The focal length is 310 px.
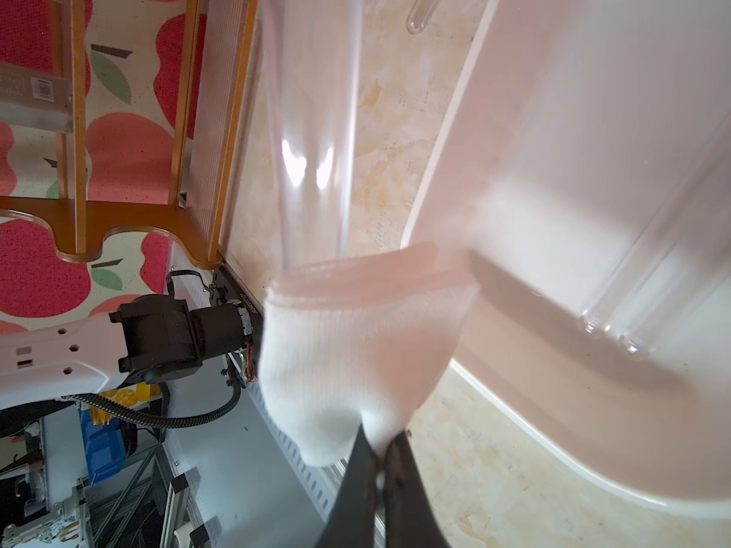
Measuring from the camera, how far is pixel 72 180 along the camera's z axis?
397 mm

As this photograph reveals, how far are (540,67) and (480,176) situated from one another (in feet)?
0.214

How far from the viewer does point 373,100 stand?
260 millimetres

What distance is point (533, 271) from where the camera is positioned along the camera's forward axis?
18.6 centimetres

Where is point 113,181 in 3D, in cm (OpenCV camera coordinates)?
(-41.9, -14.5, 52.5)

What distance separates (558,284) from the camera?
0.178m

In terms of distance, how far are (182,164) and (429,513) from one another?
610 millimetres

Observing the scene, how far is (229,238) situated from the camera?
0.461m

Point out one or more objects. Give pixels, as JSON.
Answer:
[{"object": "folded white cloth", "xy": [354, 346]}]

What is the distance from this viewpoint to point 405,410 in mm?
86

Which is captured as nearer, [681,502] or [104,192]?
[681,502]

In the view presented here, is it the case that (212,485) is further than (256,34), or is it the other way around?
(212,485)

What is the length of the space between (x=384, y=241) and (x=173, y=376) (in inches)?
11.22

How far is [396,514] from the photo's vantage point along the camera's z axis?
6.3 cm

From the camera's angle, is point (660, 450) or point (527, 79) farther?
point (527, 79)

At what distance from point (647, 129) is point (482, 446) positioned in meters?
0.208

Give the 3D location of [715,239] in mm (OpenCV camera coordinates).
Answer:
(160, -14, 133)

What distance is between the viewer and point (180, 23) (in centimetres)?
46.8
